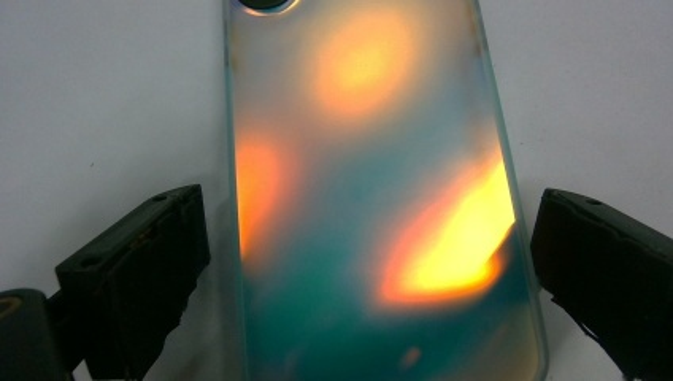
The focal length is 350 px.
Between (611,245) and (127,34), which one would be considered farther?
(127,34)

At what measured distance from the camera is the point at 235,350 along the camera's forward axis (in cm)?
9.1

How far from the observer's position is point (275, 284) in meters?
0.093

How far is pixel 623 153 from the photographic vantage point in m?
0.102

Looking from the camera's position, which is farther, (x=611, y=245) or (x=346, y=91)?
(x=346, y=91)

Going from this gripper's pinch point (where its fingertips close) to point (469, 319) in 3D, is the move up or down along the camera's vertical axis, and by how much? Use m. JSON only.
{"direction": "down", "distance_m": 0.027}

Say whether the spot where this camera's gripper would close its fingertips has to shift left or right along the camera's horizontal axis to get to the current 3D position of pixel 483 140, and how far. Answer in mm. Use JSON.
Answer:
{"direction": "right", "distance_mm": 34}

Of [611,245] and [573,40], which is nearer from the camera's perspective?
[611,245]

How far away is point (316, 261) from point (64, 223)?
0.073 meters

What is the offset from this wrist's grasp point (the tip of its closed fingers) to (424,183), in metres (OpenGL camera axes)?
(0.016, 0.010, 0.014)

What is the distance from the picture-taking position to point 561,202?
0.245 ft

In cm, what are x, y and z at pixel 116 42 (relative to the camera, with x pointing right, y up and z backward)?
(-7.0, 4.7, -10.9)

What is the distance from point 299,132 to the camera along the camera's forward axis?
0.102 m

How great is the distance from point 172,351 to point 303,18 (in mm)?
106

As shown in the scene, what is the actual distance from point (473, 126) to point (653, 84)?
0.194 ft

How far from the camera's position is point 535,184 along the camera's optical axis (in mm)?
100

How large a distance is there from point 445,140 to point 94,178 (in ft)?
0.340

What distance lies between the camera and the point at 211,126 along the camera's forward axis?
0.339ft

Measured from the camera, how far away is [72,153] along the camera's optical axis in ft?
0.333

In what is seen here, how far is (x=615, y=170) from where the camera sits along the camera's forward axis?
0.101 meters

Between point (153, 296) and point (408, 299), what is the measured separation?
0.185 feet

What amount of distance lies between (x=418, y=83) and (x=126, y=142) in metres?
0.090

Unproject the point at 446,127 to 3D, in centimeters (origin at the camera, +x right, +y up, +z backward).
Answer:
(3.3, 1.9, -10.3)

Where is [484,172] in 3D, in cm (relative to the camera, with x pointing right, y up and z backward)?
(4.3, 0.5, -10.0)

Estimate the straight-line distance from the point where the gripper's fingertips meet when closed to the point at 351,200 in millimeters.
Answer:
17
